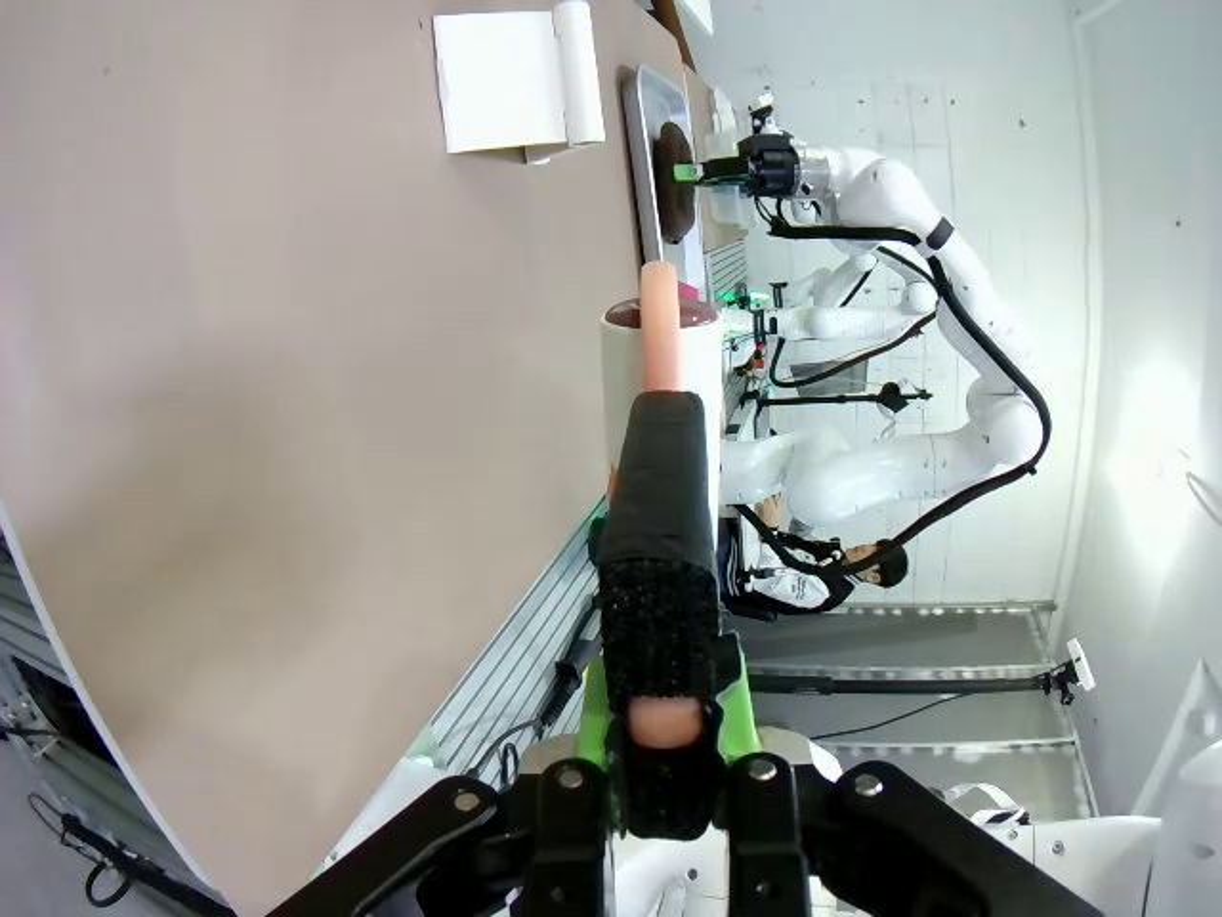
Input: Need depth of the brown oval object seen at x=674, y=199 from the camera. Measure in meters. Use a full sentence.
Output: In this image, the depth of the brown oval object seen at x=674, y=199 is roughly 0.921 m.
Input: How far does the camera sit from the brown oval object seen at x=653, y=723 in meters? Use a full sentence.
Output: The picture puts the brown oval object seen at x=653, y=723 at a depth of 0.112 m.
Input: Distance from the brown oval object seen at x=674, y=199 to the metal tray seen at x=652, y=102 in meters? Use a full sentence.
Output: The actual distance between the metal tray seen at x=652, y=102 and the brown oval object seen at x=674, y=199 is close to 0.149 m.
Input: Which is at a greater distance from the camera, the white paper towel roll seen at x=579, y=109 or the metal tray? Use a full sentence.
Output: Of the white paper towel roll seen at x=579, y=109 and the metal tray, the one with the larger depth is the metal tray.
